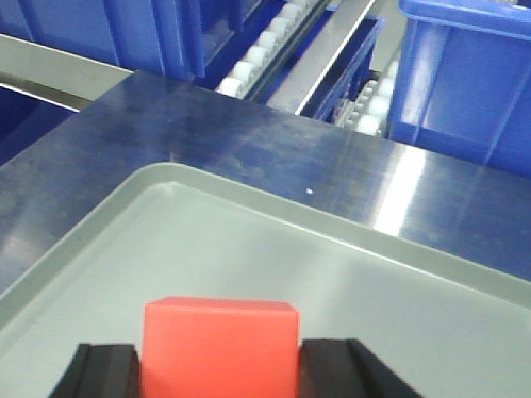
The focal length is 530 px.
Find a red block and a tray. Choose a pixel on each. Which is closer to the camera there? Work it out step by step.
Red block: at (218, 358), depth ≈ 10.6 cm
Tray: at (466, 331), depth ≈ 33.2 cm
Compare the depths: 10.6 < 33.2
Closer: red block
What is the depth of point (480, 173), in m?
0.431
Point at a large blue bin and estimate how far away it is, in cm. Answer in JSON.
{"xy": [476, 97], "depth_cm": 43.5}
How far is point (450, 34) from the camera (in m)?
0.413
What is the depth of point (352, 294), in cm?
35.3
